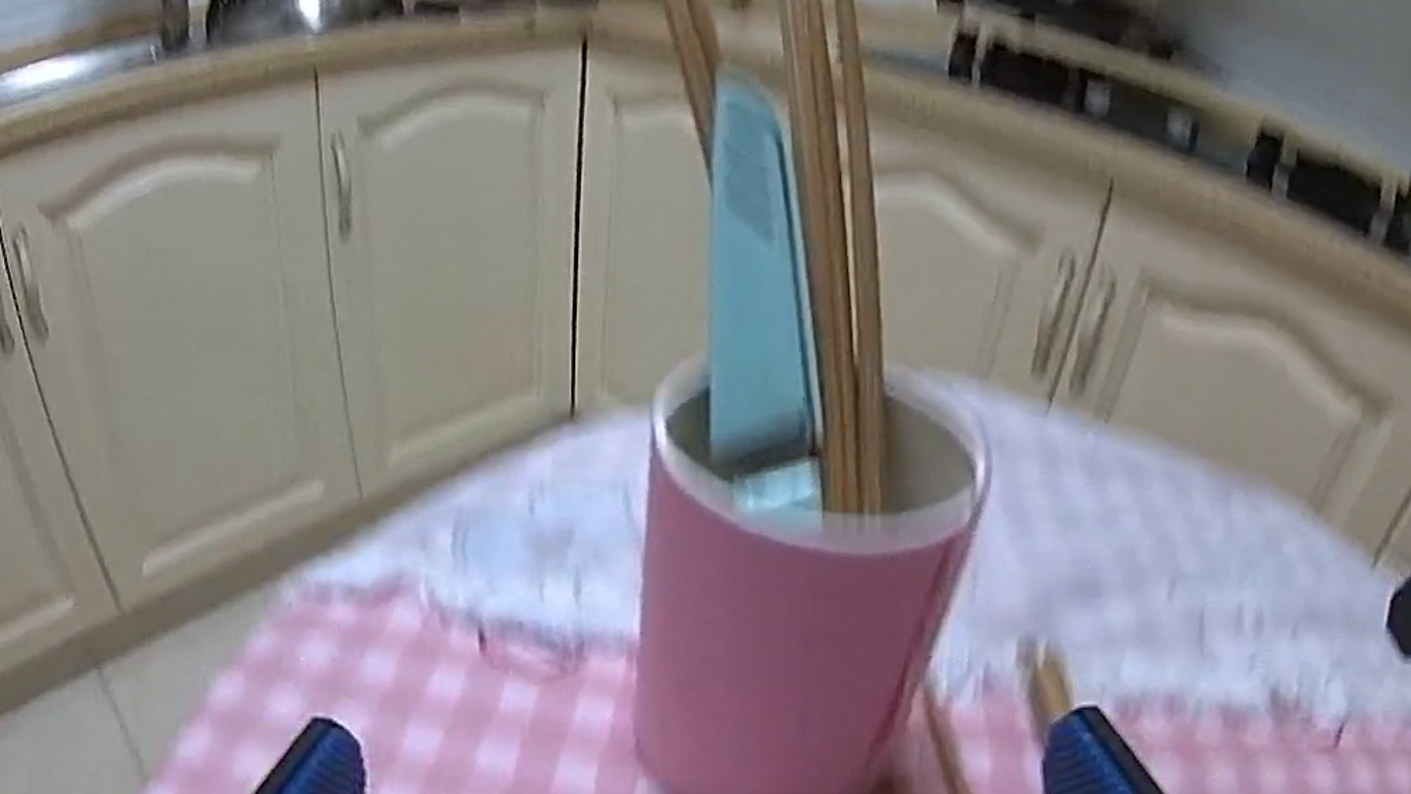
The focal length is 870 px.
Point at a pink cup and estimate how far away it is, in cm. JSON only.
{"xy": [781, 637], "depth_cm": 18.7}
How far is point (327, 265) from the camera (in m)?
1.060
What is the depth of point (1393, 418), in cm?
62.1
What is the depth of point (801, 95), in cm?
22.4
